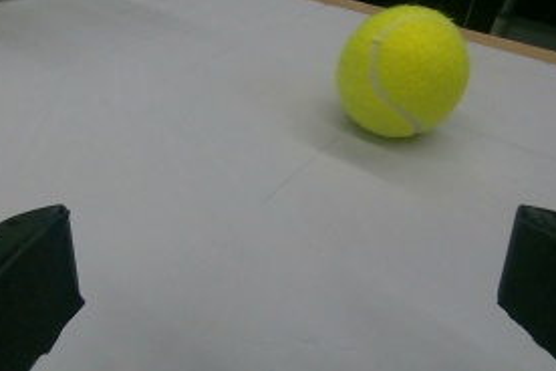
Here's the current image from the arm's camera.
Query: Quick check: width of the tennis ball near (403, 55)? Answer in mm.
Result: About 62 mm.
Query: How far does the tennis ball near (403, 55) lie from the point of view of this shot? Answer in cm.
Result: Somewhere near 20.0 cm.
